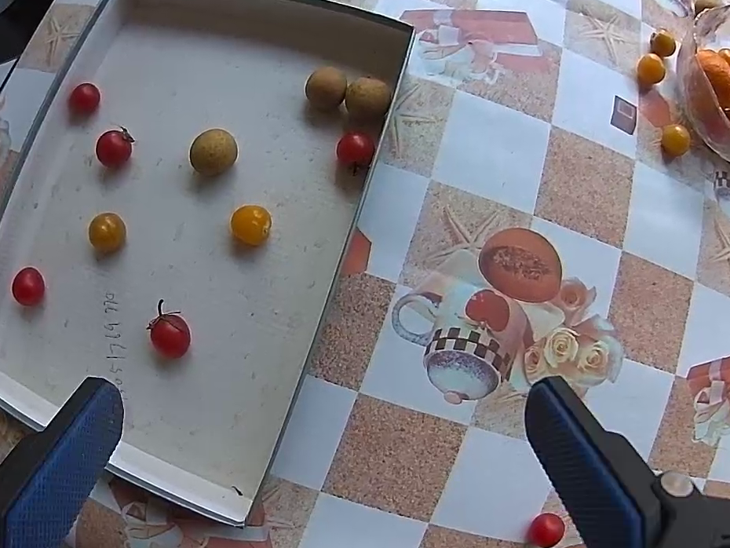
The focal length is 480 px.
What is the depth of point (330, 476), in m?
0.25
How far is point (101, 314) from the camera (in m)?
0.27
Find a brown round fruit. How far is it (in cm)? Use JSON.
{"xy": [366, 100], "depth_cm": 25.9}
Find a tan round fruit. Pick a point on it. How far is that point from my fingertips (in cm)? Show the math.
Where the fingertips would meet: at (326, 378), depth ≈ 12.9 cm
Tan round fruit: at (214, 149), depth ≈ 25.6 cm
Forward = object depth - fingertip depth = 25.6 - 12.9 = 12.7 cm
Right of the fingertips ≈ -6.0 cm
Down from the fingertips ≈ -8.9 cm
Distance = √(forward² + right² + down²) = √(12.7² + (-6.0)² + (-8.9)²) = 16.6 cm
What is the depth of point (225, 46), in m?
0.29
